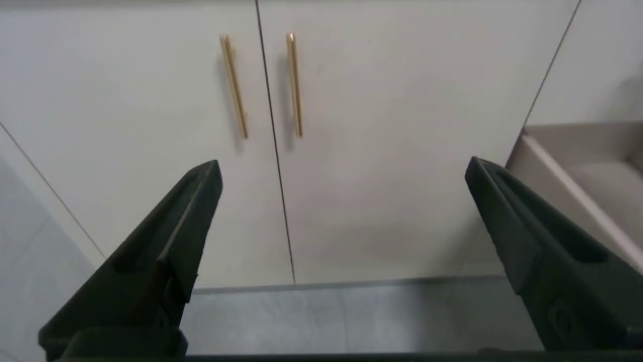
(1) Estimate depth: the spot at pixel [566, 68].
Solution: Approx. 46.3 cm.
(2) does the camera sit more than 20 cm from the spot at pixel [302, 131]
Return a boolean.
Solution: True
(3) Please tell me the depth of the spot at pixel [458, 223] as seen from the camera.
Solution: Approx. 68.2 cm.
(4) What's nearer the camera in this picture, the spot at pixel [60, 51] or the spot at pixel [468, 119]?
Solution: The spot at pixel [60, 51].
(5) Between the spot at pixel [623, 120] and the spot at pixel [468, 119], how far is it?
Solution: Approx. 26.5 cm.
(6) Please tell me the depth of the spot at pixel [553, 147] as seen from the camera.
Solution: Approx. 56.7 cm.
